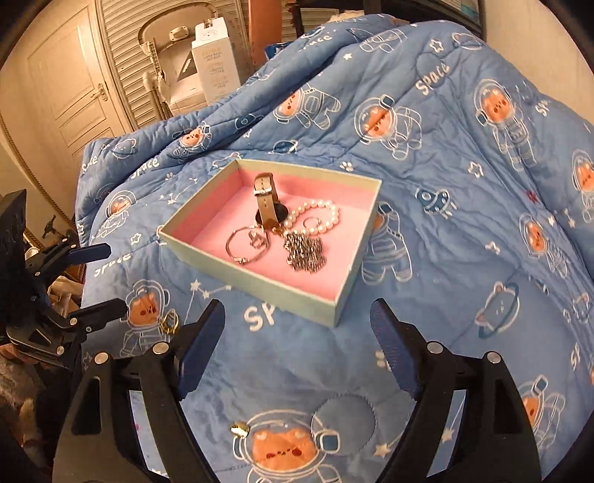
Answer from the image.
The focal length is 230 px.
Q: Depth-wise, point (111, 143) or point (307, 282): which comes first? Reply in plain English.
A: Point (307, 282), by the look of it.
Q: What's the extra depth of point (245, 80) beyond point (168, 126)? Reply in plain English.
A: Something like 7.5 in.
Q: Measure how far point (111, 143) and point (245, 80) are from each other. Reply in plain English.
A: Estimated: 16.7 in.
